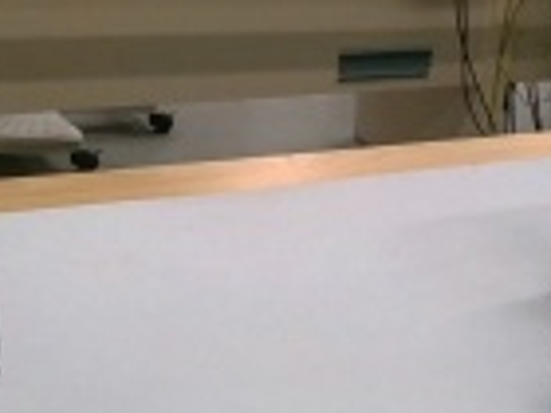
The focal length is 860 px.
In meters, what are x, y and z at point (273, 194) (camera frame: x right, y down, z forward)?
(-0.001, -0.007, 0.496)

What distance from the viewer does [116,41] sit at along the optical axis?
4.913 feet

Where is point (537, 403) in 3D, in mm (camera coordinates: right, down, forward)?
(101, 75, 330)

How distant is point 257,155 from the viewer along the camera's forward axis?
88.10 inches

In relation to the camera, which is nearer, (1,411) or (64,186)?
(1,411)

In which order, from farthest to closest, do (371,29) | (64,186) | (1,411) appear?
(371,29), (64,186), (1,411)

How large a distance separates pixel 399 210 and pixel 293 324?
140 mm

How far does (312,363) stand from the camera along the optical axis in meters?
0.346

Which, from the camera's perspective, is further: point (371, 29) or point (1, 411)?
point (371, 29)

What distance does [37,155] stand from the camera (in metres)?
2.022

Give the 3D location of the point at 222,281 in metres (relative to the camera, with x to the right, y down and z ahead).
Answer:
(-0.025, 0.034, 0.403)

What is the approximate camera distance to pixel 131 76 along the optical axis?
5.054 ft

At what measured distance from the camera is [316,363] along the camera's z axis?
346 millimetres

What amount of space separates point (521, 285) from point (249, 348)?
5.67 inches

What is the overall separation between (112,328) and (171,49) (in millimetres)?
1234

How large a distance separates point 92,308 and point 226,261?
73 mm

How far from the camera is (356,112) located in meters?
2.407

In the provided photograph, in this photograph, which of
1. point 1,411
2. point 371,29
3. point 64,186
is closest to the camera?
point 1,411

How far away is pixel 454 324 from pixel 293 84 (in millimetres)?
1323

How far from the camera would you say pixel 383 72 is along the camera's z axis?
1723 millimetres

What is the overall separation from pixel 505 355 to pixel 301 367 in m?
0.086

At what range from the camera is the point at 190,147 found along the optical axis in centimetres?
224.6
